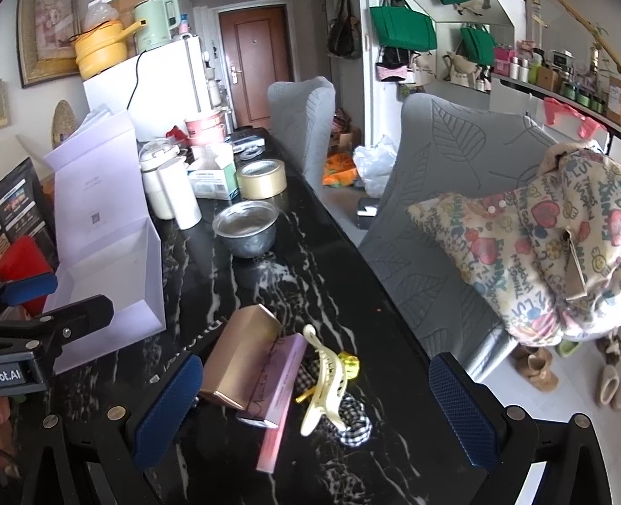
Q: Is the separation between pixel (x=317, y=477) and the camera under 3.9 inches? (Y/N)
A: N
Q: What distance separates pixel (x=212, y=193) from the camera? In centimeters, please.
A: around 56.0 centimeters
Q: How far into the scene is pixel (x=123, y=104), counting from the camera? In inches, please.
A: around 30.7 inches
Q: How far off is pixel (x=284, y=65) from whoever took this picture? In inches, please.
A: around 127.3 inches
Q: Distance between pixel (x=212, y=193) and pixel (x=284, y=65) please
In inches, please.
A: around 145.2 inches
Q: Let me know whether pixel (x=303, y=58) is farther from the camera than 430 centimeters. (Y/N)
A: N
